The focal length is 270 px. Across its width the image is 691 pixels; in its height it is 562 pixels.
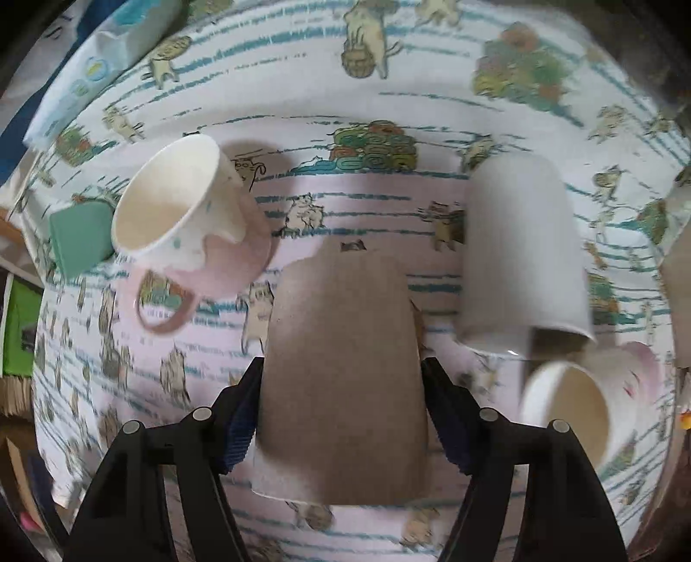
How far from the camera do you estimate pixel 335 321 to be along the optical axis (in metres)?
0.097

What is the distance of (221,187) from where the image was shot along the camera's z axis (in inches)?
4.47

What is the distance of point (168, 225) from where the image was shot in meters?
0.147

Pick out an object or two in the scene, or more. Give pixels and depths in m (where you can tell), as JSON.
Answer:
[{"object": "pink-and-white mug", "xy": [190, 216], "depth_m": 0.102}, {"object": "small white-and-pink cup", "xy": [575, 407]}, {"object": "white cup", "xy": [518, 255], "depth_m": 0.101}, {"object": "beige cup", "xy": [343, 368], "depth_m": 0.089}]

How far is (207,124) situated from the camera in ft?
0.489

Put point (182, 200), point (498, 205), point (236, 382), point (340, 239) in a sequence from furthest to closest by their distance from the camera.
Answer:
point (340, 239)
point (236, 382)
point (182, 200)
point (498, 205)

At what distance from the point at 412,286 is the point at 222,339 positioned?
140 mm

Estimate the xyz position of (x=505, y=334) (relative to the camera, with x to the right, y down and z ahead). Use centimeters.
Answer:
(10.6, 2.8, 15.2)

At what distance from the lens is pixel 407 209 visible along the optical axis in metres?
0.194

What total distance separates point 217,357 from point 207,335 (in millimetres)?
20

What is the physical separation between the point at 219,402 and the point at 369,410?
52 millimetres

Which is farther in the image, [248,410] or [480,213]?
[480,213]

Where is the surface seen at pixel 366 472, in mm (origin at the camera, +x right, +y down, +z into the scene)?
(7, 58, 71)

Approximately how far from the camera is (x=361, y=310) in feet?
0.324

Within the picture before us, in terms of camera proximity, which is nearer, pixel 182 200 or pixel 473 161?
pixel 182 200

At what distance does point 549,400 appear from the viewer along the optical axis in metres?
0.128

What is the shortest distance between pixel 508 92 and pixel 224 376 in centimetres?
27.5

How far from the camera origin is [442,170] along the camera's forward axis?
20.0 cm
